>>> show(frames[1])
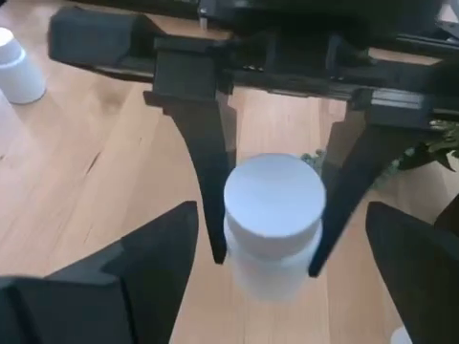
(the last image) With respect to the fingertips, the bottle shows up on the left side of the frame.
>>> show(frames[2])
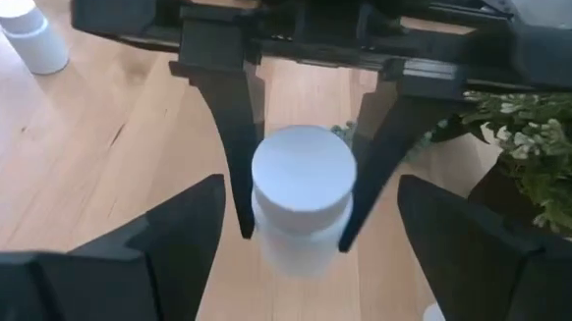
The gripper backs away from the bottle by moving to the right.
